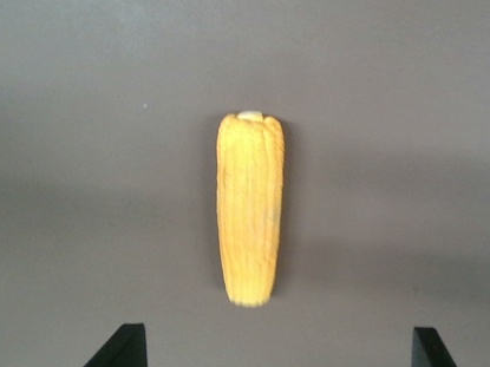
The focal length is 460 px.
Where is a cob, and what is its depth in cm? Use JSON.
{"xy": [250, 208], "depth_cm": 34.7}
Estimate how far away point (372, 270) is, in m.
0.400
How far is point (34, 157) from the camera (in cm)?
38.1
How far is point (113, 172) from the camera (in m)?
0.383
